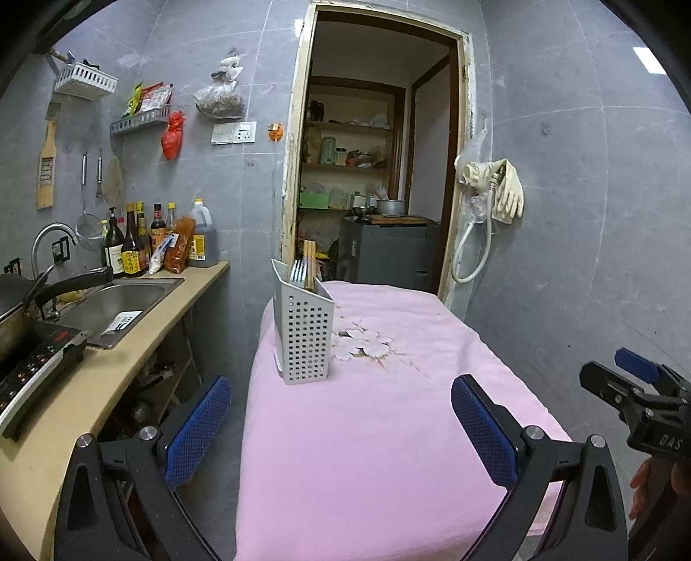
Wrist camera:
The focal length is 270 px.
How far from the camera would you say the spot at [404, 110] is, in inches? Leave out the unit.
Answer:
69.8
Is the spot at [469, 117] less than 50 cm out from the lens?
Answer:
Nope
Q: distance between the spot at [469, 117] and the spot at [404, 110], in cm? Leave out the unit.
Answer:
123.4
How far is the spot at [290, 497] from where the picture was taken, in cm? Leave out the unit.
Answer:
21.7
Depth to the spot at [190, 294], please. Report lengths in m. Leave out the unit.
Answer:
0.651
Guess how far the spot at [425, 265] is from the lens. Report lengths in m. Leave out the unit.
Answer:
1.489
